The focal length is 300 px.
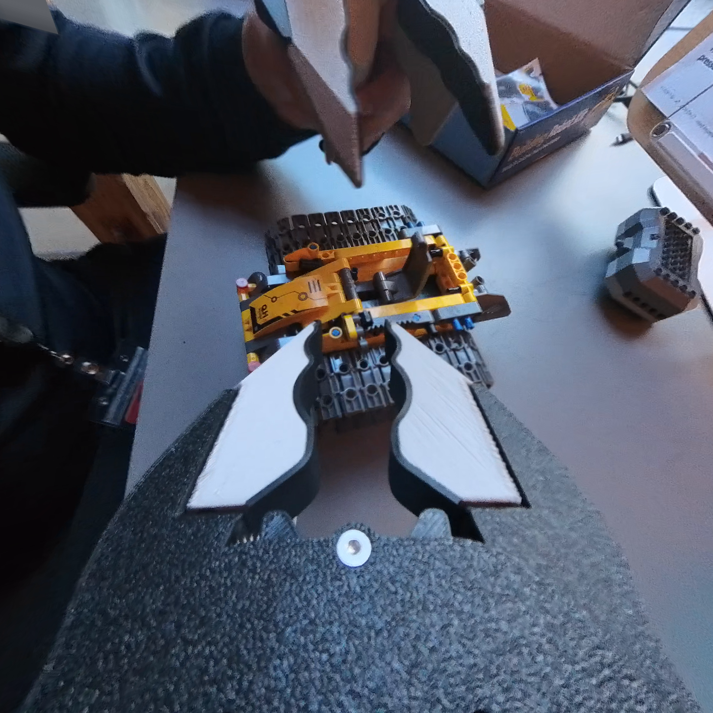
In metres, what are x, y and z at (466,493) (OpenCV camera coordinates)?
(0.024, 0.030, 0.065)

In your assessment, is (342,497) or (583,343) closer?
(342,497)

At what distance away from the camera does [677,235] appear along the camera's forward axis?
25.6 centimetres

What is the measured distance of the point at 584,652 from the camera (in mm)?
41

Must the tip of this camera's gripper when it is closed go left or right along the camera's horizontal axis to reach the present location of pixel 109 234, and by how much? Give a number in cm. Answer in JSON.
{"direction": "left", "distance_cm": 77.5}

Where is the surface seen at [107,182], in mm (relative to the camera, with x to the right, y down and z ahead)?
(-666, -465, 802)

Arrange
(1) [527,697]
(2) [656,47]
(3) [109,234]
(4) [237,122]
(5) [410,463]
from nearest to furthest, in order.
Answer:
1. (1) [527,697]
2. (5) [410,463]
3. (4) [237,122]
4. (2) [656,47]
5. (3) [109,234]

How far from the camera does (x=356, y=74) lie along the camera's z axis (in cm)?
18.1

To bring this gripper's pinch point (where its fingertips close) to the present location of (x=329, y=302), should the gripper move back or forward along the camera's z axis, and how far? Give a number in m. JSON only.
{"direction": "forward", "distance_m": 0.026}

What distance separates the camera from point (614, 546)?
5.6 centimetres

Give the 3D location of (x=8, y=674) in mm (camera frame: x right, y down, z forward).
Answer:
(-233, 213, 200)

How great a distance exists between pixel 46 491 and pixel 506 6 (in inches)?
28.60

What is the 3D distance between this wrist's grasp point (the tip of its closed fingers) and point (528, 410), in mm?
154

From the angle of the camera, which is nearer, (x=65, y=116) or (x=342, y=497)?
(x=342, y=497)

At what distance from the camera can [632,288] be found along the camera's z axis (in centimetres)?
23.9

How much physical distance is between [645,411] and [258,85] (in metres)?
0.377

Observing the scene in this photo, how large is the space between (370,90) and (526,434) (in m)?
0.220

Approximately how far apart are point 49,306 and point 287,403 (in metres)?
0.272

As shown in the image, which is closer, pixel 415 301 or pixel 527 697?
pixel 527 697

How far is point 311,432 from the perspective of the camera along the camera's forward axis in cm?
7.9

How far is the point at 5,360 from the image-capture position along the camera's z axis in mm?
198

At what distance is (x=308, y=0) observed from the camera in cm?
12.7

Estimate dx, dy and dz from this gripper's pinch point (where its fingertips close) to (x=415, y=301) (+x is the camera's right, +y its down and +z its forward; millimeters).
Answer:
(36, -19, 28)

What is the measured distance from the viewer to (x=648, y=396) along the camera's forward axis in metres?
0.234

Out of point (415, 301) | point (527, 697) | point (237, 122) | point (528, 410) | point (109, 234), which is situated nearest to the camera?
point (527, 697)

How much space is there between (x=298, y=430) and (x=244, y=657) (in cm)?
4.4

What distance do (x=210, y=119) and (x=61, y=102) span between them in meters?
0.120
